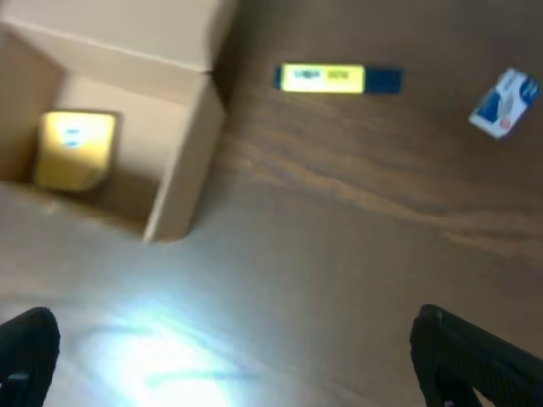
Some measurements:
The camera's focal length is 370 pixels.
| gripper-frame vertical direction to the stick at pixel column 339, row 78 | up |
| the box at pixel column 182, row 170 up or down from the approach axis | down |
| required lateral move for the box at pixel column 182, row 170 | left |
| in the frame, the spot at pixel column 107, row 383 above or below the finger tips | below |
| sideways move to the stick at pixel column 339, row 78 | 0.102 meters to the right |
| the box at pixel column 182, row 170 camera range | 0.294 meters |
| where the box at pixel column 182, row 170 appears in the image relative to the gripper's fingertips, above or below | above |
